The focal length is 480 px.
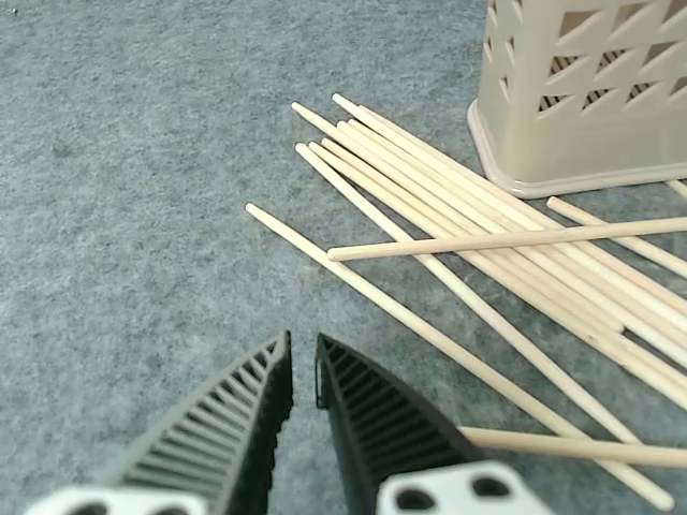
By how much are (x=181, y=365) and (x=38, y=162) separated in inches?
5.83

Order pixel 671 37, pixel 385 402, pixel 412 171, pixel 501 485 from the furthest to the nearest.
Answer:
pixel 412 171 > pixel 671 37 > pixel 385 402 > pixel 501 485

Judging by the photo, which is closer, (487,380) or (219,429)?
(219,429)

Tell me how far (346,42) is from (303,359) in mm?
191

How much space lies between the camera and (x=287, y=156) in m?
0.24

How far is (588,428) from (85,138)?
0.27 metres

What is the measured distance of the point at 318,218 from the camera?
217mm

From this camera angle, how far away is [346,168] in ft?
0.75

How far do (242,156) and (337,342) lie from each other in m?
0.15

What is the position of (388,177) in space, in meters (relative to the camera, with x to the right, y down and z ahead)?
(0.021, -0.038, 0.224)

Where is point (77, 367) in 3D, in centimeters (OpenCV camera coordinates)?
(-10.4, 4.2, 19.1)

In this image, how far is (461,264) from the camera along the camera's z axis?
19.5cm

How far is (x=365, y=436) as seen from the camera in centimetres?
9.1

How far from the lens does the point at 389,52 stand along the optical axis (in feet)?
0.89

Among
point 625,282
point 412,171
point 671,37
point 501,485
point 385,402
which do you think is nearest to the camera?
point 501,485

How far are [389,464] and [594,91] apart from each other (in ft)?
0.53

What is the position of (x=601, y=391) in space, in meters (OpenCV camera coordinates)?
(0.087, 0.044, 0.164)

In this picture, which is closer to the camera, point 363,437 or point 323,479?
point 363,437

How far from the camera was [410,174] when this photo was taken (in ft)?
0.73

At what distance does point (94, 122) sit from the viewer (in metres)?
0.27

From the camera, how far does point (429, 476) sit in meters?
0.07

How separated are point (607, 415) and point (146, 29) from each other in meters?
0.32

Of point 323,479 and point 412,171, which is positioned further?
point 412,171
